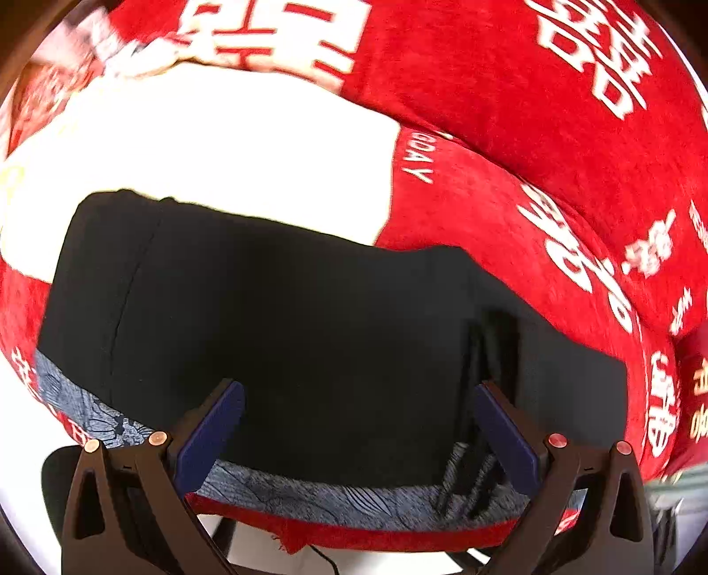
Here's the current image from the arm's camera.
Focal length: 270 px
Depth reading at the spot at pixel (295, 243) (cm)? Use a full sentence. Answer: From where the picture was taken, the spot at pixel (295, 243) is about 17.5 centimeters away.
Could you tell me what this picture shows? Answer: A black garment with a grey patterned band lies on red fabric with pale lettering, with two gripper jaws reaching in from the bottom of the view.
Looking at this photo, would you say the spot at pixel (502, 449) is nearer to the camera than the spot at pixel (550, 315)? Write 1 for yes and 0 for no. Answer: 1
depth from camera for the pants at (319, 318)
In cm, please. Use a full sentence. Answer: The pants at (319, 318) have a depth from the camera of 16.6 centimeters.
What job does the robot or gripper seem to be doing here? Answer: Probably folding or handling clothing
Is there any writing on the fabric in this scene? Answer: Yes, pale characters
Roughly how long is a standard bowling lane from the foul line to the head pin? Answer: It is about 18 metres, or 60 feet, long.
